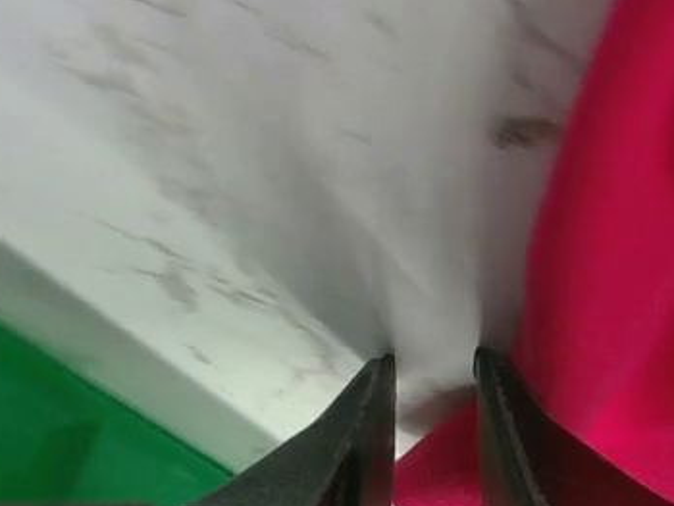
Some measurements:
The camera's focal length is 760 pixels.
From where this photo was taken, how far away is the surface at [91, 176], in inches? The distance from the camera to the surface at [91, 176] is 4.9 inches.
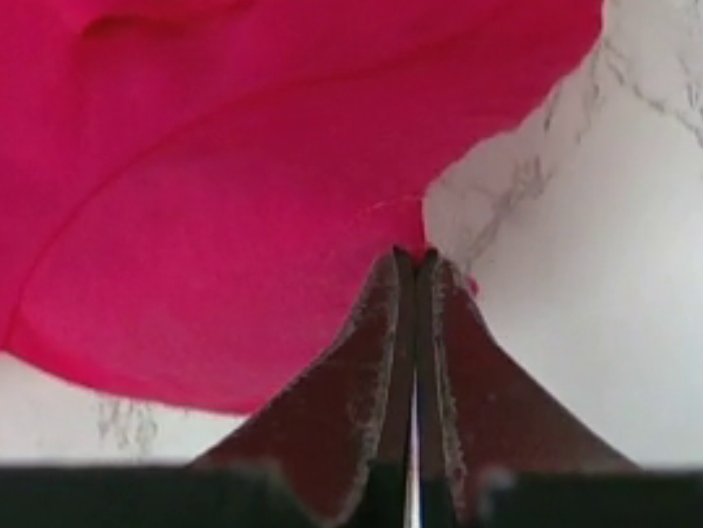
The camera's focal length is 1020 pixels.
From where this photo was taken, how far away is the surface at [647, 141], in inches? The distance from the camera to the surface at [647, 141] is 13.0 inches.
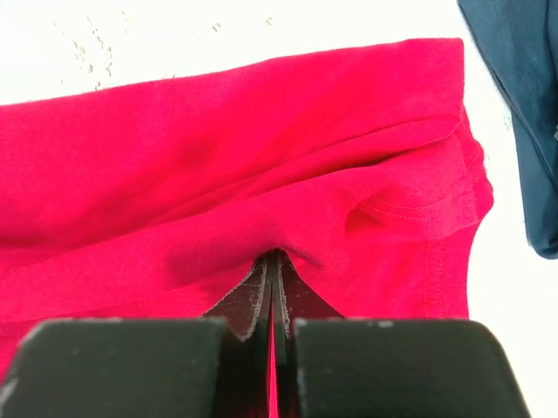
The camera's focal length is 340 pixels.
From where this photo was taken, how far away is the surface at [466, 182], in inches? The distance from the camera to the surface at [466, 182] is 6.2 inches.
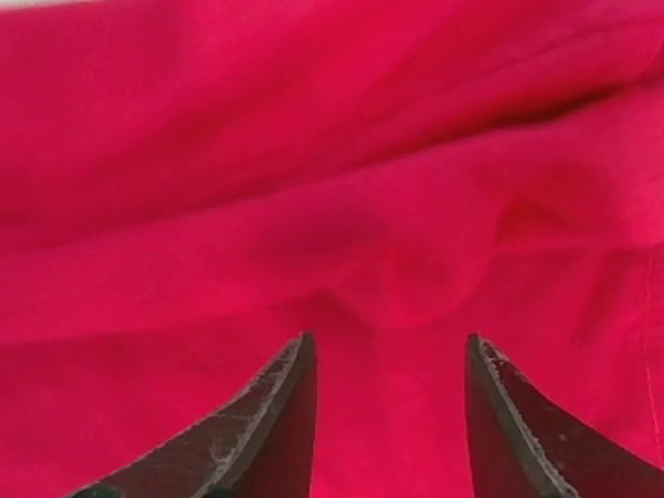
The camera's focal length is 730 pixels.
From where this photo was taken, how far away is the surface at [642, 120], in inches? The distance from the camera to the surface at [642, 120] is 8.2 inches.
